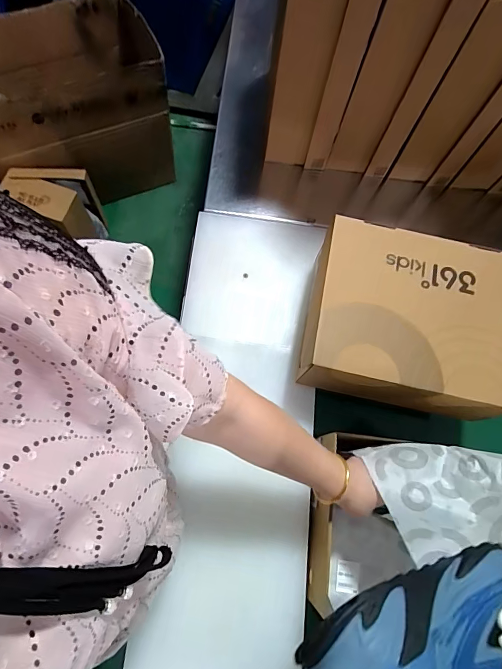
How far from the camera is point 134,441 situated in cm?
25.2

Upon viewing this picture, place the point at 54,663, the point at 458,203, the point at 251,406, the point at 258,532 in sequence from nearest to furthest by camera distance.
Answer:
1. the point at 54,663
2. the point at 251,406
3. the point at 258,532
4. the point at 458,203

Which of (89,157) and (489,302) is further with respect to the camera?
(89,157)

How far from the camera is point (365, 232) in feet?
1.891

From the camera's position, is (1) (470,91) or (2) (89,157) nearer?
(1) (470,91)

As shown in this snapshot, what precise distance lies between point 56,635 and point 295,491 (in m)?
0.411

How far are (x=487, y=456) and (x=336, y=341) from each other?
236 millimetres

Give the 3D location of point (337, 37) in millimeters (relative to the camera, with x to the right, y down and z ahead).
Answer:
(134, -467, 646)

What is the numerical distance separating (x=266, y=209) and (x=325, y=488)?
1.633ft

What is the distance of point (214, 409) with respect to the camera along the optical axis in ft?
1.088

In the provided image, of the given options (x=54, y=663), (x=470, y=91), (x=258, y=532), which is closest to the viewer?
(x=54, y=663)

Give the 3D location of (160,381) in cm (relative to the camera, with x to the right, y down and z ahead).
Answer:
(-6.3, 3.3, 25.5)

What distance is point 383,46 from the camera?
0.587m

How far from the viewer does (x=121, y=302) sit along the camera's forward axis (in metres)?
0.241

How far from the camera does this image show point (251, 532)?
0.561m

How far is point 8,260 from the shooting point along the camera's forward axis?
17.4cm

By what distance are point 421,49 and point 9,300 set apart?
65.1 cm

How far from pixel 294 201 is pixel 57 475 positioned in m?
0.798

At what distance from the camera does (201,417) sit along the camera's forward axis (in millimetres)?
329

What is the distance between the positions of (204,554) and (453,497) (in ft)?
1.192

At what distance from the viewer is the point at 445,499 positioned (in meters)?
0.466

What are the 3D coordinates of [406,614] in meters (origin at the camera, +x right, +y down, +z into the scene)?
(0.107, 0.195, 0.252)

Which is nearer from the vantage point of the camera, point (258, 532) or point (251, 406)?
point (251, 406)
